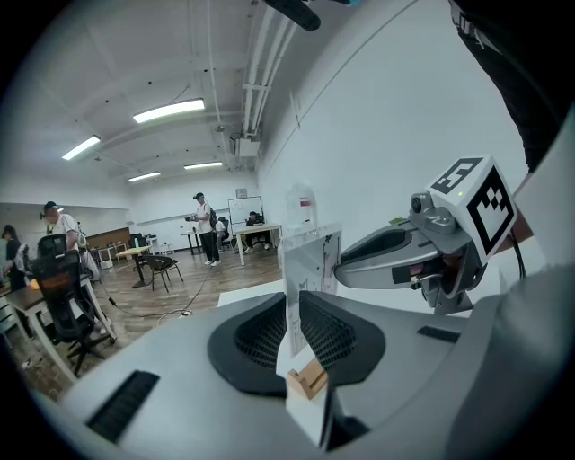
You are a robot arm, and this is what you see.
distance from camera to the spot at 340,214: 1138 mm
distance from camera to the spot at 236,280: 2069 mm
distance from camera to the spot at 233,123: 2491 mm
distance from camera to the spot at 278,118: 1998 mm
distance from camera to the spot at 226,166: 4512 mm
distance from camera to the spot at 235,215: 4449 mm
